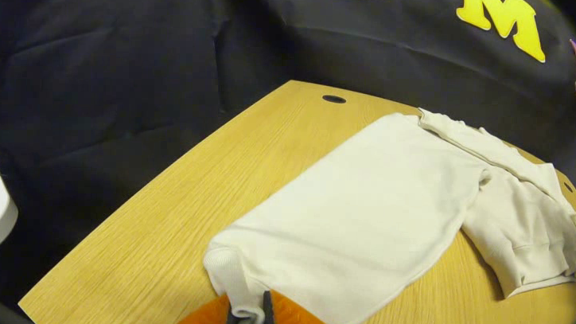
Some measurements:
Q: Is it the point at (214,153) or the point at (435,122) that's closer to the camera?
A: the point at (214,153)
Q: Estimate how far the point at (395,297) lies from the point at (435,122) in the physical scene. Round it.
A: 15 inches
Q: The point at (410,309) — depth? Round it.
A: 5 inches
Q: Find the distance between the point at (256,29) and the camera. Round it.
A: 24 inches
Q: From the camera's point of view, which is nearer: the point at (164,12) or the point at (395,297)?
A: the point at (395,297)
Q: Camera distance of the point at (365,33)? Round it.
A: 22 inches
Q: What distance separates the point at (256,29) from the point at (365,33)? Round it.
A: 11 inches
